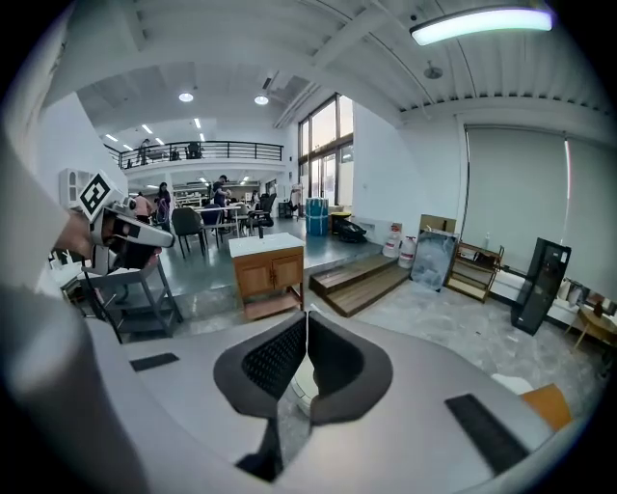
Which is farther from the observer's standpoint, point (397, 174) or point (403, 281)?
point (397, 174)

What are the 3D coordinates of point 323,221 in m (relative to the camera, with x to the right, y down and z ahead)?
(0.352, -0.547, 3.444)

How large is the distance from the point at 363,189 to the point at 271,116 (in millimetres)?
6334

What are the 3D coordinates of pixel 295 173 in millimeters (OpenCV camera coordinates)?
(-582, -3150, 6085)

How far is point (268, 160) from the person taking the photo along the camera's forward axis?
6321mm

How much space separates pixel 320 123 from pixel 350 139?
2.002 m

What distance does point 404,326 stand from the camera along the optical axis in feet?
3.877

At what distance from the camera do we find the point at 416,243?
212.0 cm

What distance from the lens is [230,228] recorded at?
3.864 metres

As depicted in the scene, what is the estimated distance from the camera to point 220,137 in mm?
5059

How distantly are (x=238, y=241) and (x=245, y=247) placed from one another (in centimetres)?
19.4

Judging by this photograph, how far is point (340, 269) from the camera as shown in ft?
6.513

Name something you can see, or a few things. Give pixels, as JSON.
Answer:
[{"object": "bin", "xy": [302, 386]}]

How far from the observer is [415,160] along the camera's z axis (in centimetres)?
204.0

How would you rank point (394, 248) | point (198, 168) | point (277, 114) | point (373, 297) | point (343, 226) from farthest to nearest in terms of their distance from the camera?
point (277, 114) → point (198, 168) → point (343, 226) → point (394, 248) → point (373, 297)

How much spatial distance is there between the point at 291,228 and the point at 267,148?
185.67 inches

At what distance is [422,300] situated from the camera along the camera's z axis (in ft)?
4.971

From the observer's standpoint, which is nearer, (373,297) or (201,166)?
(373,297)
